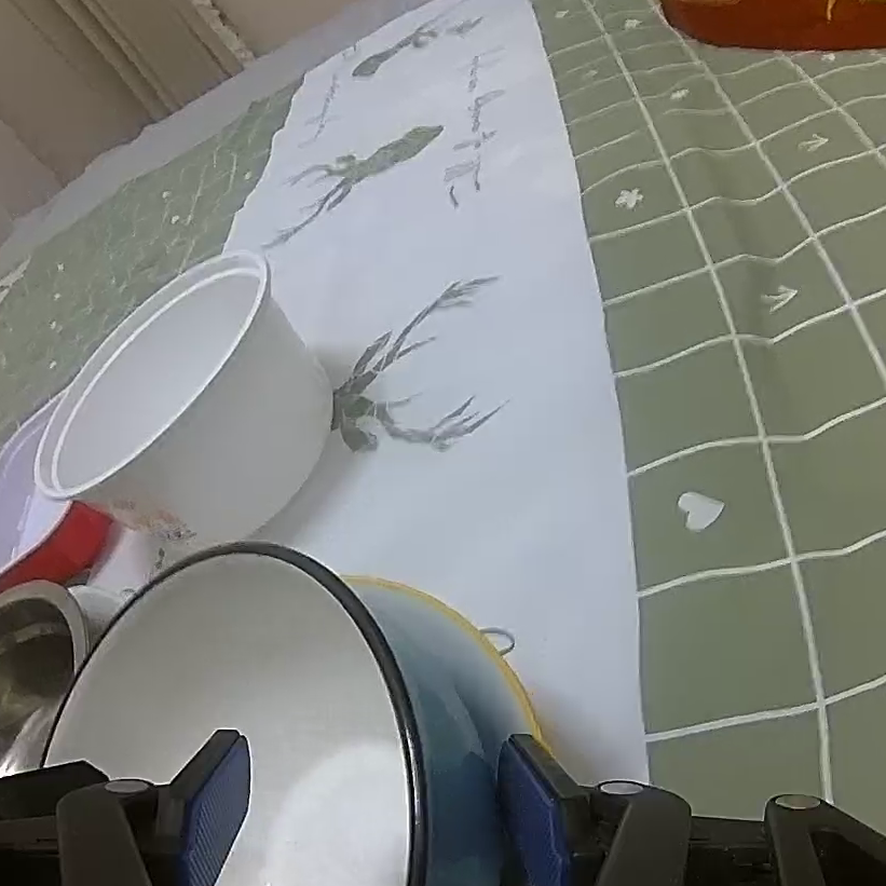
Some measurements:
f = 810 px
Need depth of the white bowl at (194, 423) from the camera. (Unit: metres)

0.298

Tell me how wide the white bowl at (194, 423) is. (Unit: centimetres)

10.9

